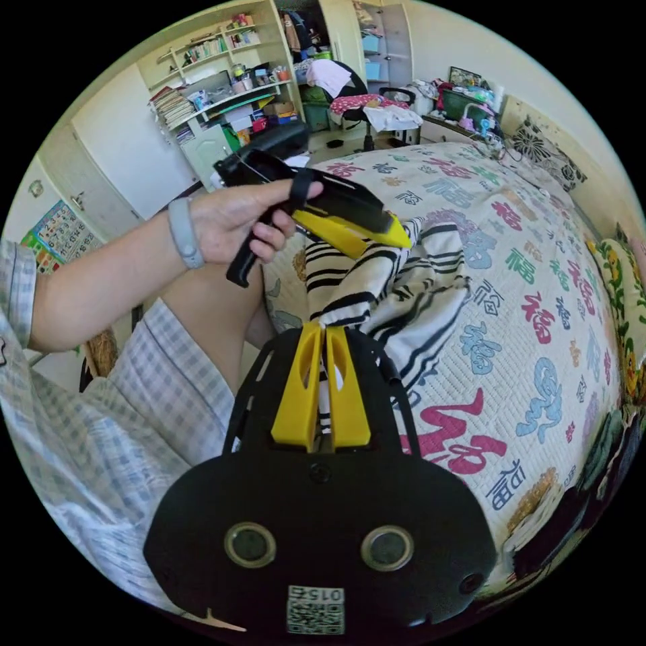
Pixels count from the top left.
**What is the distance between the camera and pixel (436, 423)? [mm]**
Around 190 millimetres.

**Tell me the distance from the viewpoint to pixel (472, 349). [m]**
Around 0.212 metres.

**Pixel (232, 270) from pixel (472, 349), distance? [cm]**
Around 31.2 centimetres.

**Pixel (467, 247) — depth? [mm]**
Around 273 millimetres.

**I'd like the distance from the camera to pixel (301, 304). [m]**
Around 0.274 metres.

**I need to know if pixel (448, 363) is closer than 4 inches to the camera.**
No.

